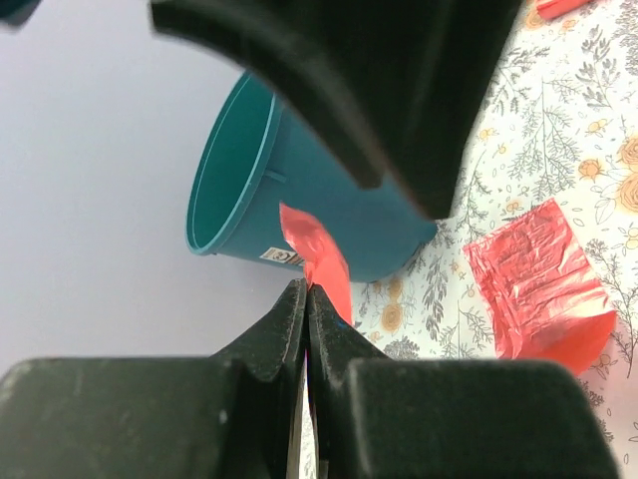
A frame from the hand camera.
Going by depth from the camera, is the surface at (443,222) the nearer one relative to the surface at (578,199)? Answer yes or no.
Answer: no
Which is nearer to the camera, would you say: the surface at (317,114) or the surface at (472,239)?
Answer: The surface at (317,114), it seems.
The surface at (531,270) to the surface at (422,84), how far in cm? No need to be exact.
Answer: About 35 cm, straight-line.
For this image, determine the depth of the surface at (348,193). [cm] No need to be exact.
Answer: It's 43 cm away.
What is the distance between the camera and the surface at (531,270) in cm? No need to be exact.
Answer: 40 cm.
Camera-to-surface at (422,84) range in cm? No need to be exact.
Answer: 12 cm from the camera.
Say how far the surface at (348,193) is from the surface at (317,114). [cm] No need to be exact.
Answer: My estimate is 26 cm.
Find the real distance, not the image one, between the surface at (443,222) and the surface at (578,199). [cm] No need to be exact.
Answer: Close to 16 cm.
